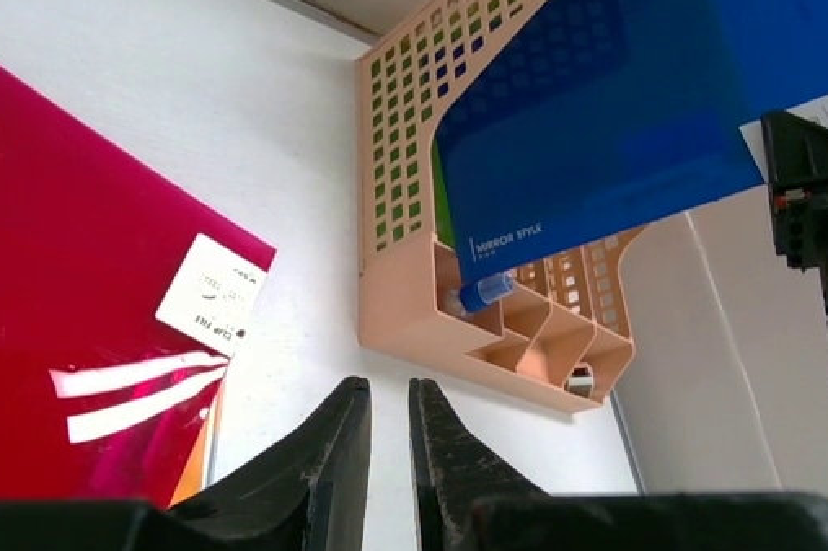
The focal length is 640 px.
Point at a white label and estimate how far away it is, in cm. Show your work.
Position in the image: (211, 294)
Edge pixels: (177, 275), (249, 313)
Size in pixels = sqrt((249 - 177)^2 + (313 - 275)^2) = 81 px
True size ≈ 5.1 cm
Distance from the camera = focal length * true size / size in pixels = 640 * 5.1 / 81 = 40.3 cm
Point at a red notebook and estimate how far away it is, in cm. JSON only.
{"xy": [41, 382], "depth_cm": 32.3}
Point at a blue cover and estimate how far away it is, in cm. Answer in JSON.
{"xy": [595, 131], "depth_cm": 48.6}
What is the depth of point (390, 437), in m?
0.518
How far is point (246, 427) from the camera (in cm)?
42.6
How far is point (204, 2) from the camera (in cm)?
53.0
